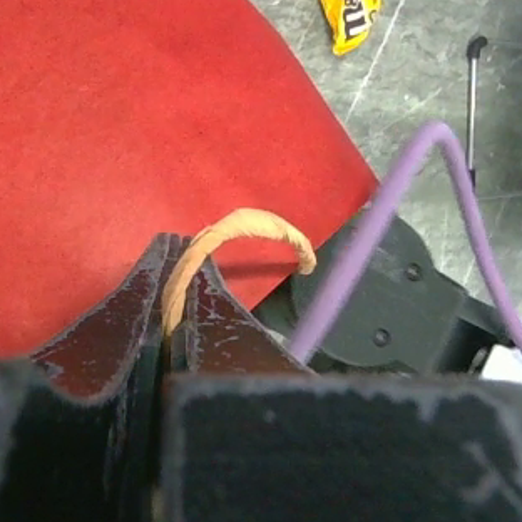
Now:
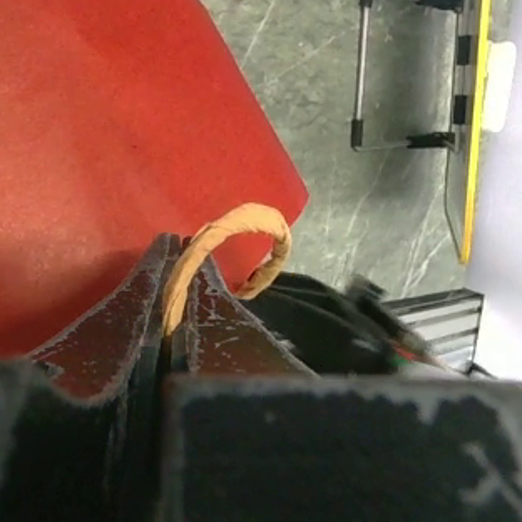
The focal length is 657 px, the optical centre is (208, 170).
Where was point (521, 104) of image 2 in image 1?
out of view
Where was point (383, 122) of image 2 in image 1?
[499, 172]
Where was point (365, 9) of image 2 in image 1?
[473, 60]
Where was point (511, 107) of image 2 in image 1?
out of view
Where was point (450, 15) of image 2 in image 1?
out of view
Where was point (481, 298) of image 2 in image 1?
out of view
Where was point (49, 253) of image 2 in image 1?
hidden
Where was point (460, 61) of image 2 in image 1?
out of view
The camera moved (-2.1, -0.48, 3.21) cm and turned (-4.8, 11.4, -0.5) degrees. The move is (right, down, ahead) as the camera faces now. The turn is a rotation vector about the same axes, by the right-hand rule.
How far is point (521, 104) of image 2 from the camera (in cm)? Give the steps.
Same point in image 1: out of view, so can't triangulate
Depth by eye ~ 85.6 cm
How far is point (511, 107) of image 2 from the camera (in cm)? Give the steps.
Same point in image 1: out of view, so can't triangulate
Depth by eye ~ 86.5 cm
